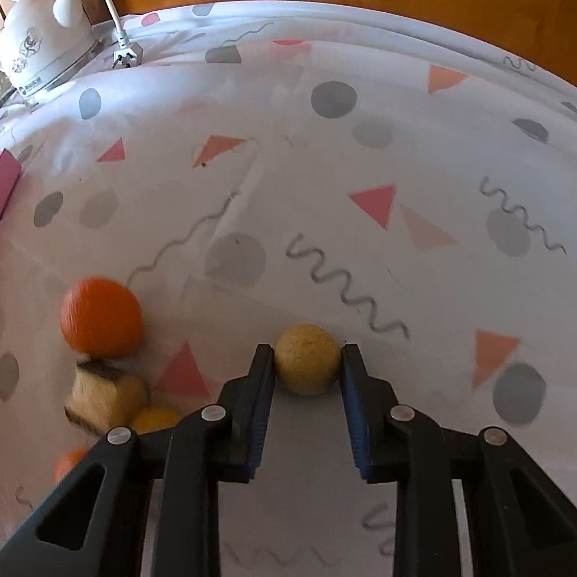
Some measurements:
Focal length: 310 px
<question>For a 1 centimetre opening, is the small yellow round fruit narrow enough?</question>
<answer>no</answer>
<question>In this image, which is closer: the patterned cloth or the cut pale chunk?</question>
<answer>the cut pale chunk</answer>
